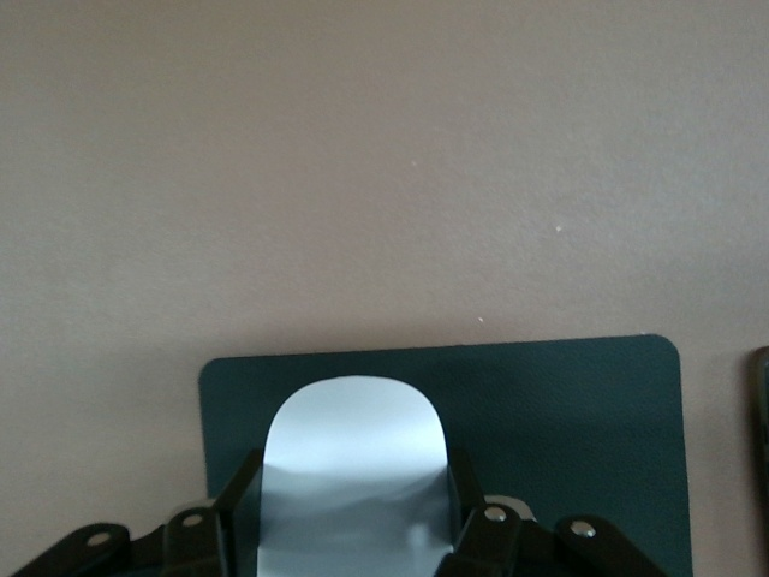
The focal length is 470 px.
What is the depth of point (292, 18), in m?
0.204
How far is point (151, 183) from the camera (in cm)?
21.3
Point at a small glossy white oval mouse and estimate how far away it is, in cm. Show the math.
Pixel: (351, 463)
Opposite edges: (262, 476), (451, 476)
Apparent size = 451 − 262 = 189 px
Actual size ≈ 5.8 cm
Depth = focal length × actual size / apparent size = 470 × 5.8 / 189 = 14.4 cm
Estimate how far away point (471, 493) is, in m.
0.126
